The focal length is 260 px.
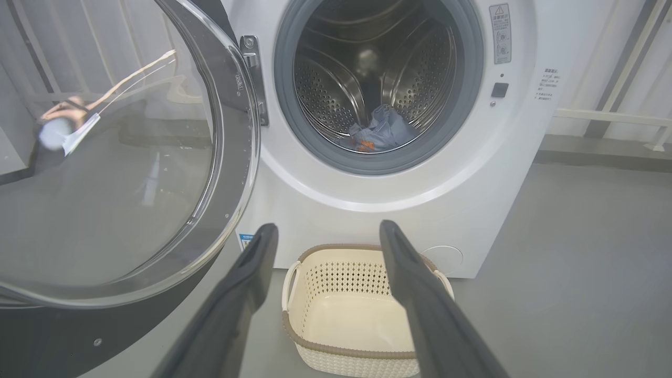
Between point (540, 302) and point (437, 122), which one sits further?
point (540, 302)

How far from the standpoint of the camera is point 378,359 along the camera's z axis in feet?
1.148

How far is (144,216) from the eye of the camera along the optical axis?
253mm

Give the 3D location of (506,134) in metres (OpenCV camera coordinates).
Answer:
(0.280, -0.084, 0.411)

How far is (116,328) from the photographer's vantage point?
0.811ft

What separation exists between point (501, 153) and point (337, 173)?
0.284m

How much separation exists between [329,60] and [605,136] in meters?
1.584

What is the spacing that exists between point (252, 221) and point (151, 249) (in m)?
0.282

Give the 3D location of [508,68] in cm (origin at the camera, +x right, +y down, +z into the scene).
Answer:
(25.7, -17.5, 37.1)

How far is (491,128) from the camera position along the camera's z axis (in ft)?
1.382

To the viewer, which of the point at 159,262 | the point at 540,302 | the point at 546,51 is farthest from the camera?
the point at 540,302

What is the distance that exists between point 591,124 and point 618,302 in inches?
45.28

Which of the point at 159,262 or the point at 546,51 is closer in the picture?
the point at 159,262

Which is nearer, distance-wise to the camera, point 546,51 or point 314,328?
point 546,51

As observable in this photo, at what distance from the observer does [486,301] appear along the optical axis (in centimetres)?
56.2

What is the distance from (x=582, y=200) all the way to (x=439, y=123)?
35.03 inches

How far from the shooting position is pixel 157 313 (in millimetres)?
293

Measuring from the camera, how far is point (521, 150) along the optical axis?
42.0 centimetres

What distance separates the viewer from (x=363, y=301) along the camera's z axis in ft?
1.871

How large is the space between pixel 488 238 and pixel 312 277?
14.80 inches

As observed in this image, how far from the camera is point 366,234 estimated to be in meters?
0.539

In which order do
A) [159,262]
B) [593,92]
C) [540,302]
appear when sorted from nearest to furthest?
[159,262]
[540,302]
[593,92]

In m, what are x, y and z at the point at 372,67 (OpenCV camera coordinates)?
(0.102, -0.328, 0.703)
